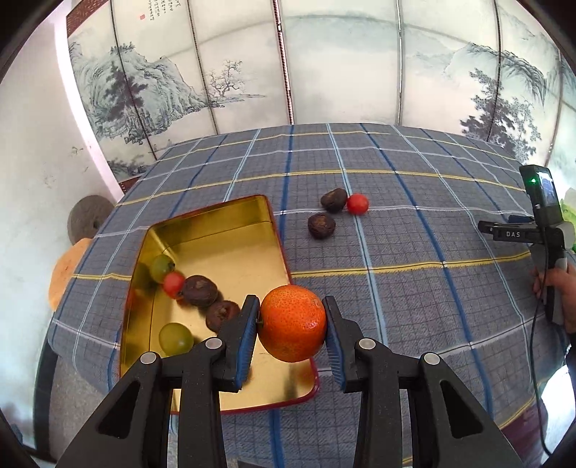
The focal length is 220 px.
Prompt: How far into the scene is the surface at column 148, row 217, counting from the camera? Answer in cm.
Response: 36.9cm

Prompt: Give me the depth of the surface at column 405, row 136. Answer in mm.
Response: 499mm

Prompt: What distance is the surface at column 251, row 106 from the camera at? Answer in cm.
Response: 90.3cm

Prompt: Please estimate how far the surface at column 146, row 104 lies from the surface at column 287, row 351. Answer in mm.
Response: 1471mm

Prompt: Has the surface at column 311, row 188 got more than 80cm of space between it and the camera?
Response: No

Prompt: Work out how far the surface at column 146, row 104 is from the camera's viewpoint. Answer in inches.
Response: 36.1in

